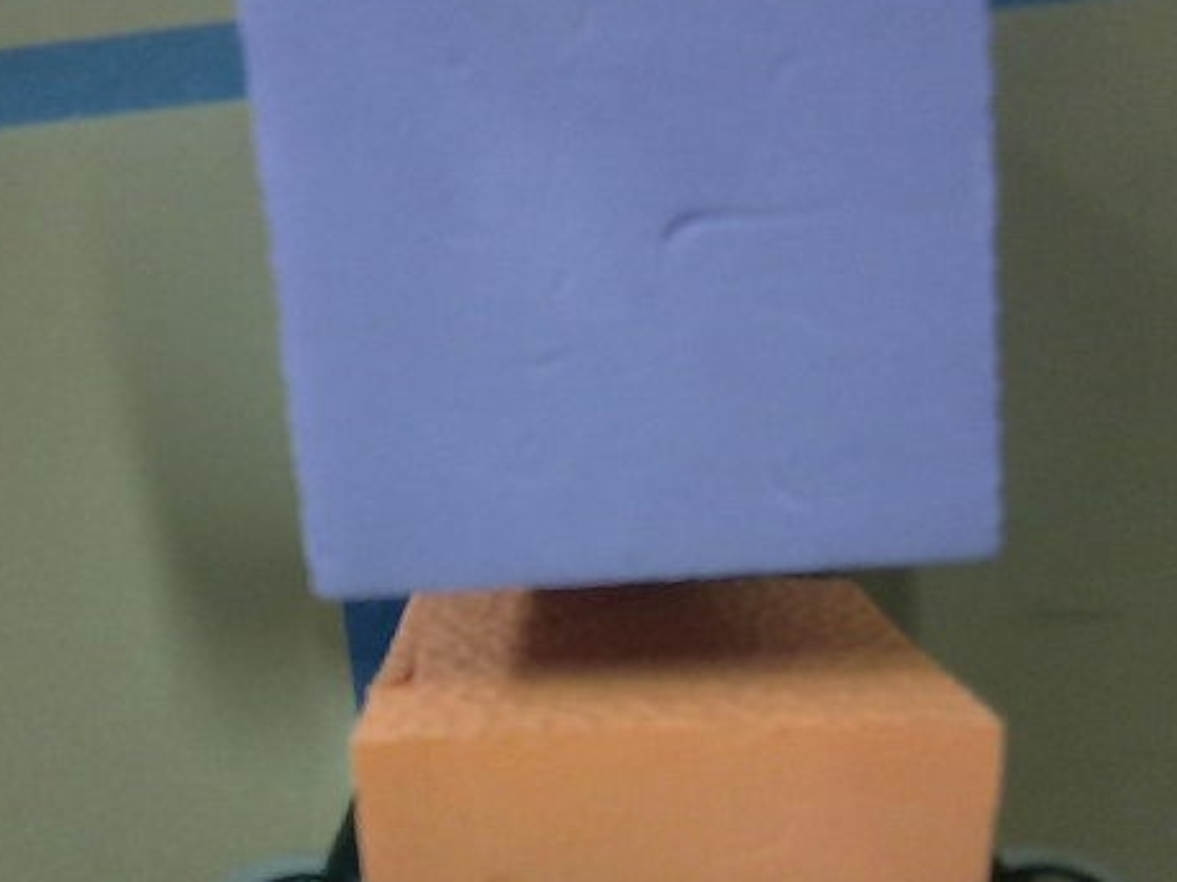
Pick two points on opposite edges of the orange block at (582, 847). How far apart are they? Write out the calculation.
True span ≈ 5.5 cm
Opposite edges: (362, 847), (988, 847)
Apparent span = 988 − 362 = 626 px
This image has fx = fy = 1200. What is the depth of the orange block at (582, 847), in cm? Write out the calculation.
Distance = focal length × true span / apparent span = 1200 × 5.5 / 626 = 10.5 cm
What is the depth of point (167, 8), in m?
0.157
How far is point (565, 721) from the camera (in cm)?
10.5
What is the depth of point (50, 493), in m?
0.168
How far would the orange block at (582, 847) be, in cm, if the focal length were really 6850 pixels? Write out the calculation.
Distance = focal length × true span / apparent span = 6850 × 5.5 / 626 = 60.2 cm
